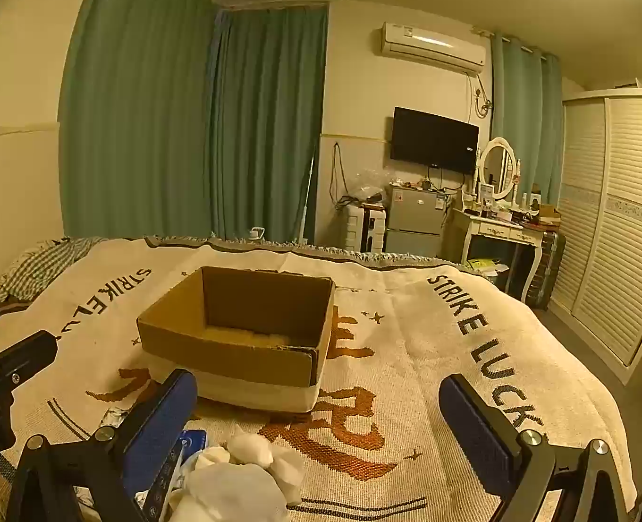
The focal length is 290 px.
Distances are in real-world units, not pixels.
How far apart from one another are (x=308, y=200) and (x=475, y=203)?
1.31 metres

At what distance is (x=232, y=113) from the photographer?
2123mm

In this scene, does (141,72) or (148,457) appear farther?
(141,72)

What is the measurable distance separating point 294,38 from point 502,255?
2.53 m

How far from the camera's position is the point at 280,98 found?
2.09m

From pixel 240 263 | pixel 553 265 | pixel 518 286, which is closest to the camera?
pixel 240 263

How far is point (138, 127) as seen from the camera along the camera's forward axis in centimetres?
123.8

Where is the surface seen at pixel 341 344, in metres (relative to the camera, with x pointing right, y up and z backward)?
(0.032, -0.132, -0.450)

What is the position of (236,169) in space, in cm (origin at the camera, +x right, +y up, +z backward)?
(-69.2, 76.6, -227.2)

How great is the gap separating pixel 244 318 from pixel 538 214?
7.760 feet

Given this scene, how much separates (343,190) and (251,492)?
221.9 centimetres

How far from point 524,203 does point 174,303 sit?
100.99 inches

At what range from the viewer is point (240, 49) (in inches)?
76.39

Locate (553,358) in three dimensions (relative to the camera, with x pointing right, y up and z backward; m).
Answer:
(0.330, -0.126, -0.295)

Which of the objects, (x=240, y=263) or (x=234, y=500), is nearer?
(x=234, y=500)

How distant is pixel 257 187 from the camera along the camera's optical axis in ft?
7.59

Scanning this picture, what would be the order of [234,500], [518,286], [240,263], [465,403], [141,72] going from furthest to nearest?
[518,286] > [141,72] > [240,263] > [234,500] > [465,403]

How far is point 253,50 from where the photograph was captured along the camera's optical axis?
76.84 inches

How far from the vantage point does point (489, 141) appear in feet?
6.56

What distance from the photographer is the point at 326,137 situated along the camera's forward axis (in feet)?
7.05

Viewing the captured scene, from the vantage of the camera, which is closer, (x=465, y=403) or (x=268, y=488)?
(x=465, y=403)

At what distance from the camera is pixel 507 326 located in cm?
36.6

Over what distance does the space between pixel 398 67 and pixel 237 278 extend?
228.9cm
